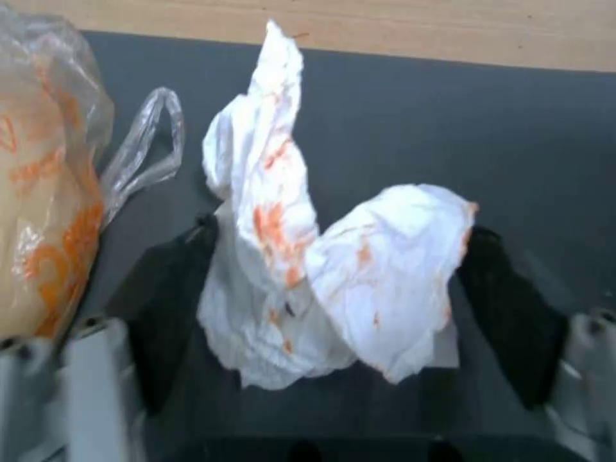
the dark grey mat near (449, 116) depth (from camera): 18.0cm
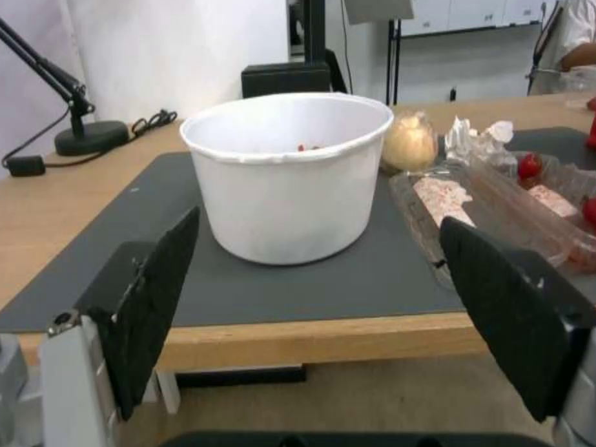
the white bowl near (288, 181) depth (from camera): 25.4cm
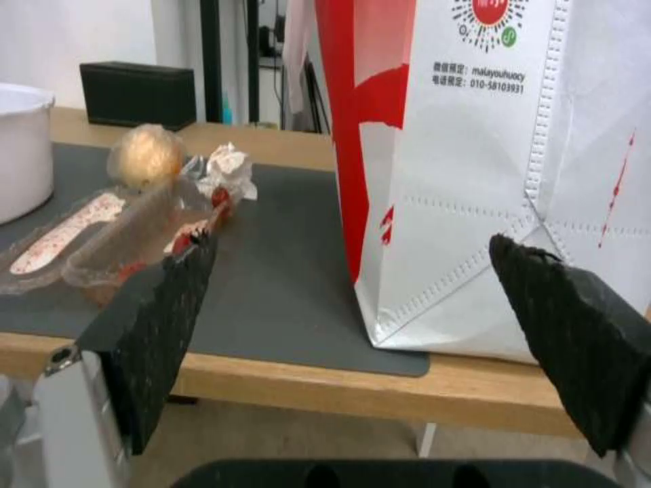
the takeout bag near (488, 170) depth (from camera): 22.0cm
